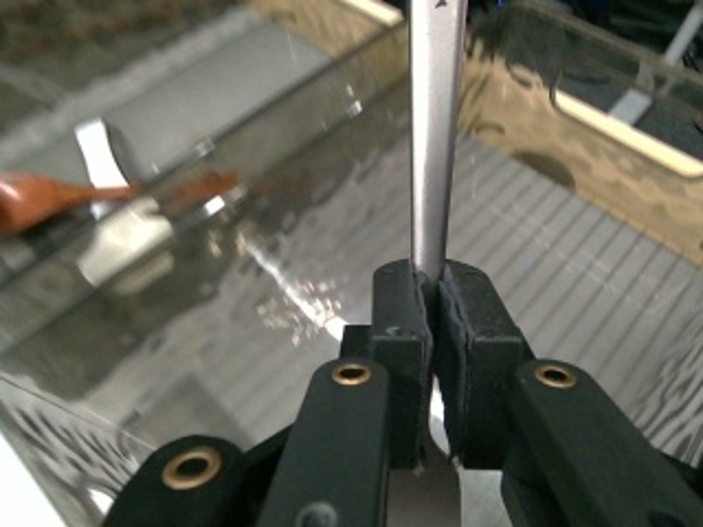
Question: the depth at the brown spoon near (1, 203) in cm?
Answer: Around 23.7 cm.

Question: Compute the depth of the surface at (27, 95) in camera coordinates. Measure in cm.
Answer: Around 28.8 cm.

Question: How far back from the lens is the surface at (346, 31) in cm?
Answer: Around 31.2 cm.

